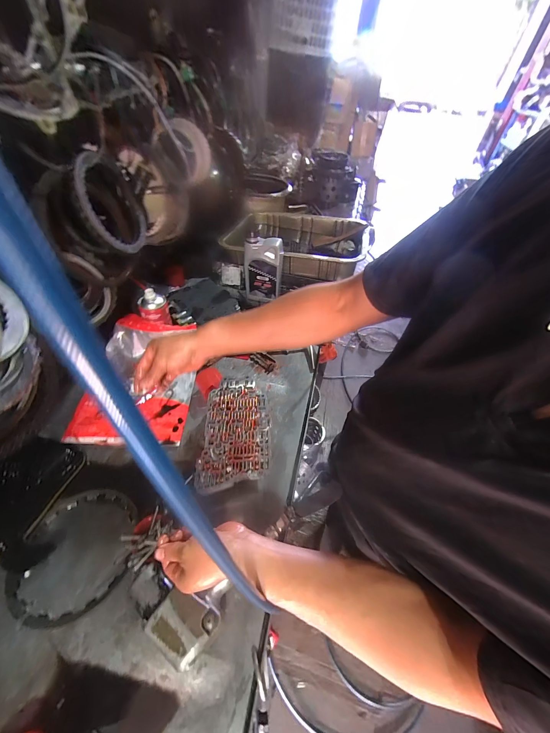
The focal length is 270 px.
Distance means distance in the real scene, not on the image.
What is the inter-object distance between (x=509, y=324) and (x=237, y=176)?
85.1 centimetres

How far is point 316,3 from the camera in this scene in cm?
98.9

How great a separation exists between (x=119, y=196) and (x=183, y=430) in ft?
1.761

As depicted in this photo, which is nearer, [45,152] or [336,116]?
[45,152]

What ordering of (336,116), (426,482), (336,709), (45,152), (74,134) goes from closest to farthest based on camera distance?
(426,482) → (45,152) → (74,134) → (336,709) → (336,116)

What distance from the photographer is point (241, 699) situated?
13.88 inches

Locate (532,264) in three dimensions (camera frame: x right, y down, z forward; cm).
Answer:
(17.7, -7.0, 18.3)

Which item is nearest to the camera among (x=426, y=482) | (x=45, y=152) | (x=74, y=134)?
(x=426, y=482)

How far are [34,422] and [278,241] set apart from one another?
66.8 centimetres

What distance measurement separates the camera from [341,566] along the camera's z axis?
0.318m

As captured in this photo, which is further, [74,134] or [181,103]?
[181,103]

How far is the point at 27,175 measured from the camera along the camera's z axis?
48.2 centimetres

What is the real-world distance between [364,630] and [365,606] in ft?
0.063

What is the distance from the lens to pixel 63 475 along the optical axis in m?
0.531

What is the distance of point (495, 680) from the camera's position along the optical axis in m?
0.200

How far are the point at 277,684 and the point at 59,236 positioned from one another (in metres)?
1.405

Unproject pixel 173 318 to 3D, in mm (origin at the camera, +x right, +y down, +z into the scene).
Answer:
(-303, -142, 796)

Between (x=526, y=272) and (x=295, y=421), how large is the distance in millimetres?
496

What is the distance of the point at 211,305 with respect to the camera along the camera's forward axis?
0.782m

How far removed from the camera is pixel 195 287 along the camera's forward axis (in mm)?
847

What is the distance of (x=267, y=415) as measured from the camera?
1.826ft

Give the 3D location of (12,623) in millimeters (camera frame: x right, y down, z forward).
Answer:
(-389, 381, 395)

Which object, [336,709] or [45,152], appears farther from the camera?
[336,709]
